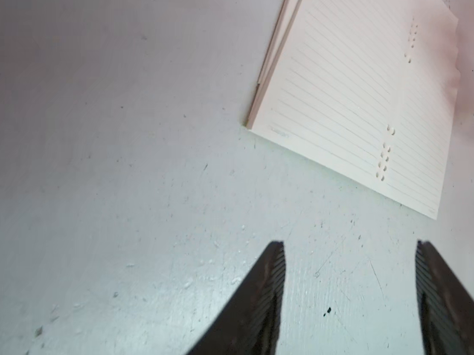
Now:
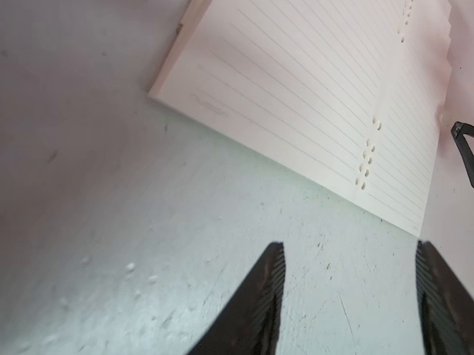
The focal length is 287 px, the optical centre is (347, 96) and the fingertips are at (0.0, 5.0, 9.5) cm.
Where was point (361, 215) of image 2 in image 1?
[383, 200]
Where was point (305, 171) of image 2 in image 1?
[338, 168]
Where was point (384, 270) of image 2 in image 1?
[405, 245]
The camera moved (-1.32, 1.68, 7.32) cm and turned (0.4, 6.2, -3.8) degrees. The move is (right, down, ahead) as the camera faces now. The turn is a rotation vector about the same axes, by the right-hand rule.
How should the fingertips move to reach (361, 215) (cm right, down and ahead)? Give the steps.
Match in image 1: (383, 200)
Lens distortion: small
With the camera's turn undone = (383, 200) rotated by (-0.4, -6.2, 3.8) degrees = (345, 203)
Parallax in x = 345 − 361 = -16 px
Pixels from centre = 345 − 347 = -2 px
Depth = (focal length × move right − pixels from centre × move ahead) ÷ parallax = (287 × (-1.32) − (-2) × 7.32) ÷ (-16) = (-378.84 − (-14.64)) ÷ (-16) = -364.2 ÷ (-16) = 22.8 cm
Right of the camera ≈ 1.1 cm
Down from the camera ≈ 8.8 cm
From the fingertips = (right, down, depth) − fingertips = (1.1, 8.8, 22.8) − (0.0, 5.0, 9.5) = (1.1, 3.8, 13.3) cm
Would closing now pinch that exact spot? no
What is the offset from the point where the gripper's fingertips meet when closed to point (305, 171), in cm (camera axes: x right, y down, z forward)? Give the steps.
Match in image 1: (338, 168)
Lens distortion: small
With the camera's turn undone = (338, 168) rotated by (-0.4, -6.2, 3.8) degrees = (302, 169)
Parallax in x = 302 − 305 = -3 px, too small to triangulate
Depth ≈ 18.0 cm
Right of the camera ≈ -2.6 cm
Down from the camera ≈ 4.4 cm
From the fingertips = (right, down, depth) − fingertips = (-2.6, 4.4, 18.0) − (0.0, 5.0, 9.5) = (-2.6, -0.6, 8.5) cm
Would closing now pinch that exact spot? no
